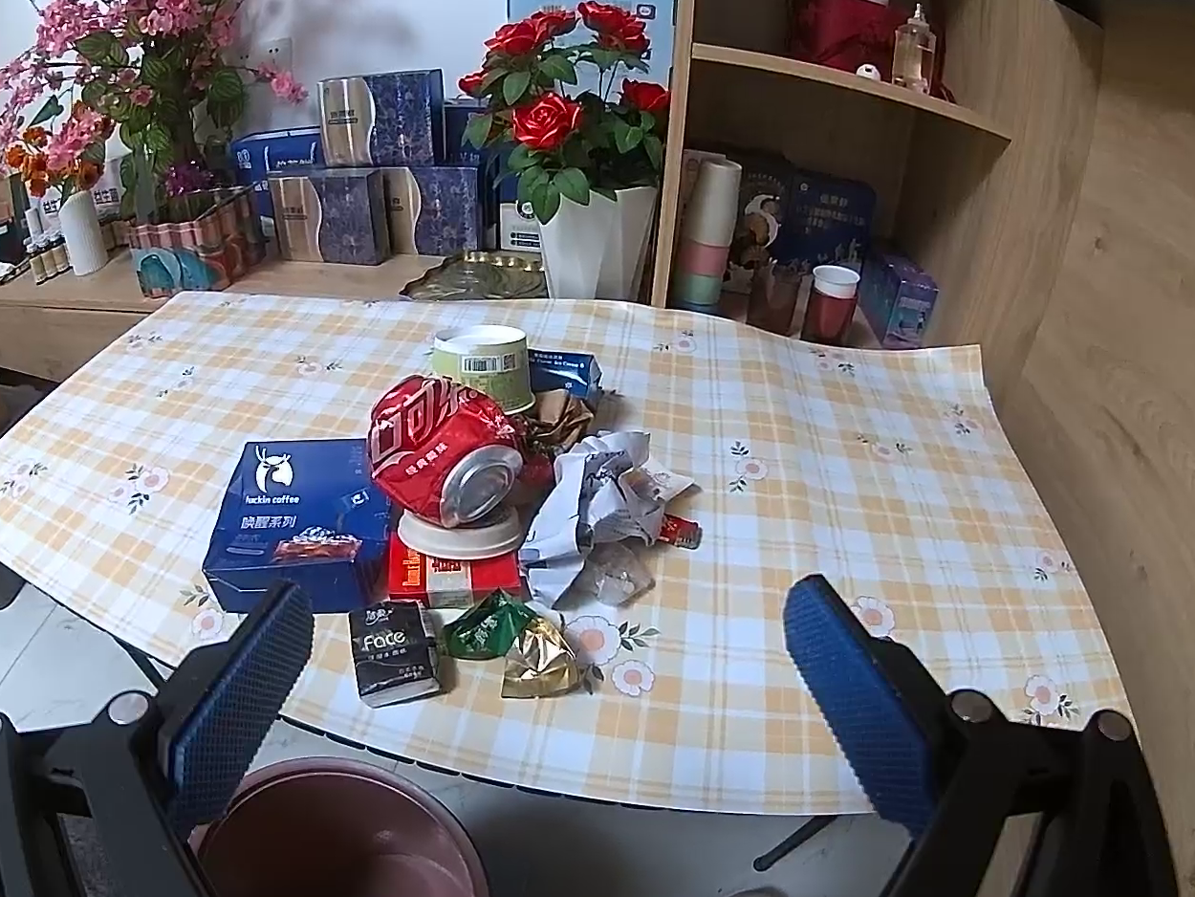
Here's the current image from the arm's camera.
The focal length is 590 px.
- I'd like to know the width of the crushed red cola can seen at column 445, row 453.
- The true width of the crushed red cola can seen at column 445, row 453 is 10.7cm.
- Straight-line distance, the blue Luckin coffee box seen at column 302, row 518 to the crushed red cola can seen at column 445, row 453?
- A straight line from the blue Luckin coffee box seen at column 302, row 518 to the crushed red cola can seen at column 445, row 453 would be 14.2cm long.
